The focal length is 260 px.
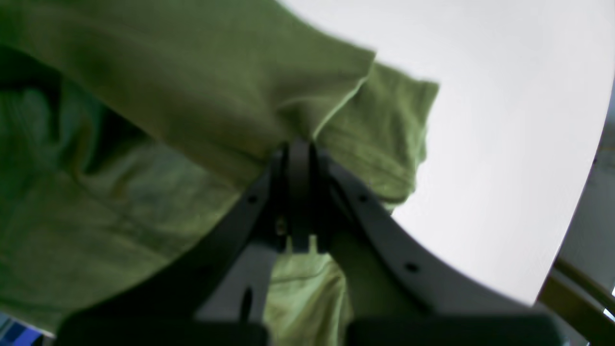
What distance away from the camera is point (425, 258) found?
0.060m

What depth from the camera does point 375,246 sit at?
0.209ft

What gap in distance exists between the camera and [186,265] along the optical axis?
0.195 feet

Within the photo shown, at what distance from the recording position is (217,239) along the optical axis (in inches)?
2.69

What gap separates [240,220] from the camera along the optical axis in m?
0.075

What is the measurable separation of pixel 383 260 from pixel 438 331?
0.020 m

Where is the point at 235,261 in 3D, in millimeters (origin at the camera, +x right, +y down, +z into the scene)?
(-17, 21, 62)

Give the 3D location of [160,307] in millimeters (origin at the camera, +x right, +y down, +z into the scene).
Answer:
(-28, 25, 49)

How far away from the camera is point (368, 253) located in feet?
0.224

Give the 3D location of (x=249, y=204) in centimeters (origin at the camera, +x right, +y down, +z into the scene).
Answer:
(-1.8, 1.0, 8.2)

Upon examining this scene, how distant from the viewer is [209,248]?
65 millimetres

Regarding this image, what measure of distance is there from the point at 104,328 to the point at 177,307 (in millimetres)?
11

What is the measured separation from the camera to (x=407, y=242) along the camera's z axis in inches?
2.55

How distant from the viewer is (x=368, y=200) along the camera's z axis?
0.082 metres
